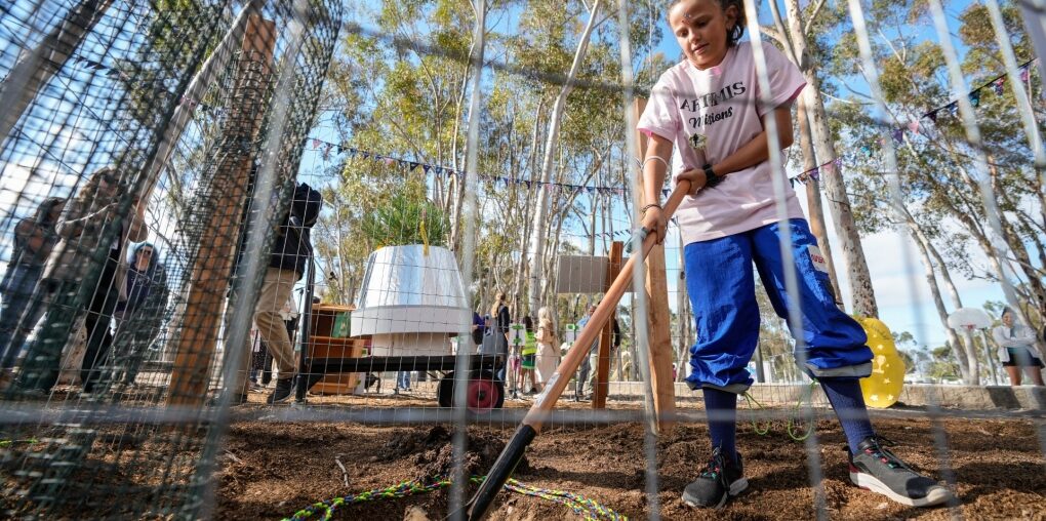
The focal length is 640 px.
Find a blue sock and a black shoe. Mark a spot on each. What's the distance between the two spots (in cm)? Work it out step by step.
Blue sock: at (848, 408), depth ≈ 131.7 cm
Black shoe: at (892, 476), depth ≈ 122.2 cm
Offset across the image ≈ 11.3 cm
Depth offset = 131.7 − 122.2 = 9.5 cm
Total distance = √(offset across the image² + depth offset²) = √(11.3² + 9.5²) = 14.8 cm
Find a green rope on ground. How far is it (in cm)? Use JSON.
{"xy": [791, 416], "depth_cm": 195.6}
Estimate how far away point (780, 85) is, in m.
1.48
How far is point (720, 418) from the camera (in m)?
1.41
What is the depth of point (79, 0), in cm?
112.7
